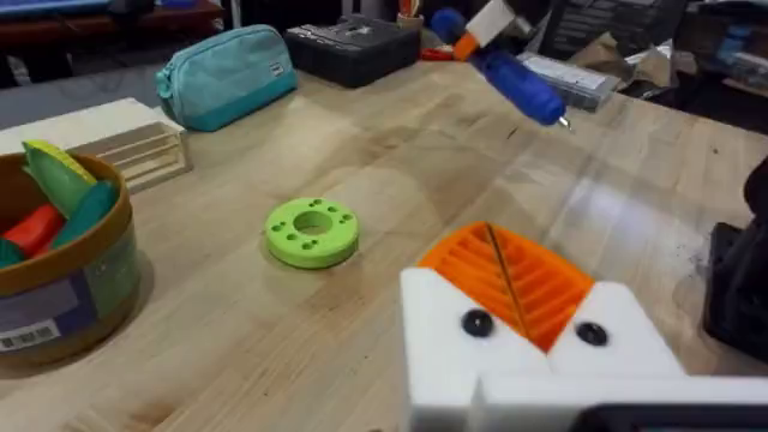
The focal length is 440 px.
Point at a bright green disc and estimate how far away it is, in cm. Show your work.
Position in the image: (310, 227)
Opposite edges: (267, 233), (358, 233)
Apparent span = 358 − 267 = 91 px
Actual span ≈ 8.4 cm
Depth = focal length × actual span ÷ apparent span = 440 × 8.4 ÷ 91 = 40.6 cm
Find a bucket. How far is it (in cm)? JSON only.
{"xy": [67, 289], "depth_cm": 26.7}
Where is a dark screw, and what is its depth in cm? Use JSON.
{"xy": [475, 322], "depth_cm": 11.2}
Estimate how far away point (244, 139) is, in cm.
57.3
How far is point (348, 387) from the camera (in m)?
0.309
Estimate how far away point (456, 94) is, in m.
0.774
